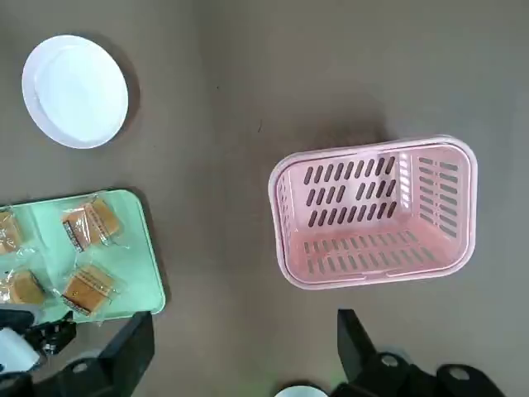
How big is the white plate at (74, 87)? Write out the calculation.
True span ≈ 18.4 cm
Edge pixels: (75, 36), (75, 147)
Span in the image = 147 − 36 = 111 px
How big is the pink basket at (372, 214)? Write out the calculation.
True span ≈ 27.4 cm
Edge pixels: (274, 225), (475, 202)
Span in the image = √((475 − 274)² + (225 − 202)²) = 202 px
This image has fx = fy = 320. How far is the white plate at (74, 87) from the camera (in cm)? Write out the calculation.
Distance from the camera = focal length × true span ÷ span in the image = 320 × 18.4 ÷ 111 = 53.0 cm
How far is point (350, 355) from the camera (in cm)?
11.5
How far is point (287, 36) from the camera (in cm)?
52.1
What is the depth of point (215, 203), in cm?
60.1
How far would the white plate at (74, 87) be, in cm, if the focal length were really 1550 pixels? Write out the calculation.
Distance from the camera = focal length × true span ÷ span in the image = 1550 × 18.4 ÷ 111 = 256.9 cm
